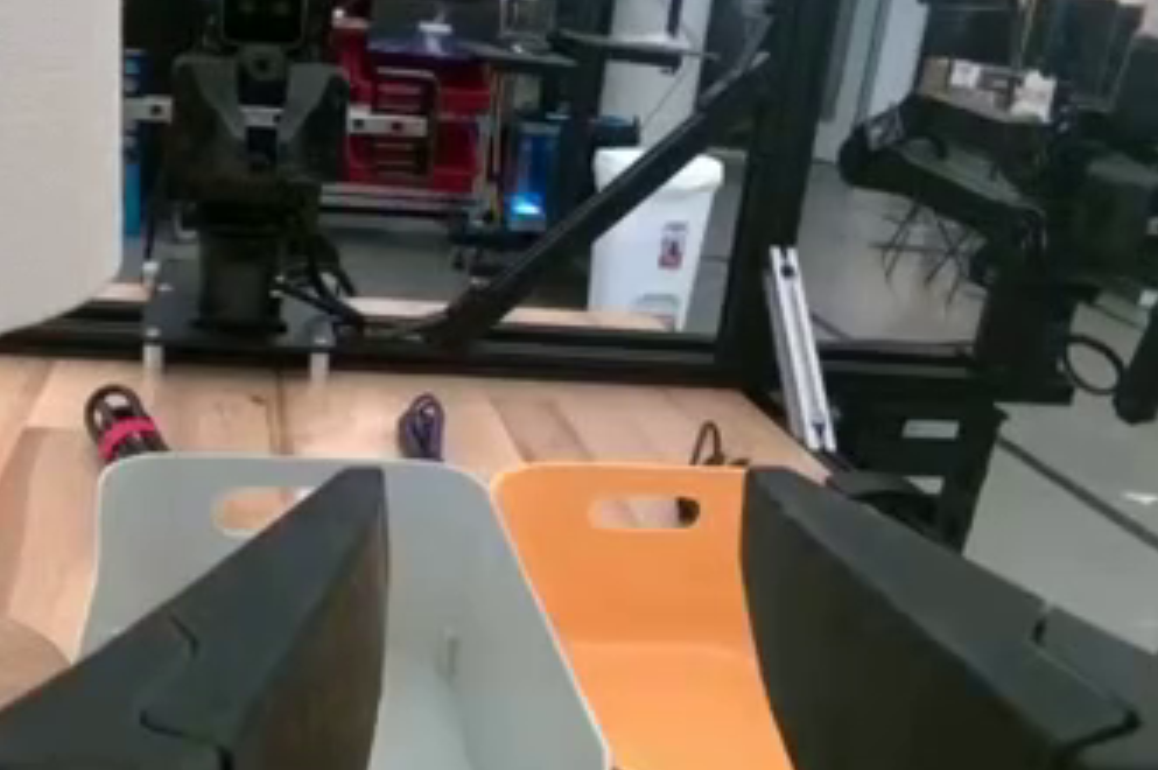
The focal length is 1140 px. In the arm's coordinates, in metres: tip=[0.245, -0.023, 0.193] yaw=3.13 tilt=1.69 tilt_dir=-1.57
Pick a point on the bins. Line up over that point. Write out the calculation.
Bins: pixel (456, 729)
Where the gripper would land: below the image
Gap right in the image ≈ 0.006 m
Gap up in the image ≈ 0.275 m
Image right, in the arm's axes = (cos(yaw), sin(yaw)) = (cos(3.13), sin(3.13)) = (-1.000, 0.012)
Image up, in the arm's axes = (-sin(yaw), cos(yaw)) = (-0.012, -1.000)
Move = gap right × image right + gap up × image up = 0.006 × (-1.000, 0.012) + 0.275 × (-0.012, -1.000) = (-0.009, -0.275) m
Goal = tip + move = (0.245, -0.023) + (-0.009, -0.275) = (0.236, -0.298) m
Length of the move = √((-0.009)² + (-0.275)²) = 0.275 m
Lined up to begin with (within 0.02 m)? 0.275 ≥ 0.02, so no
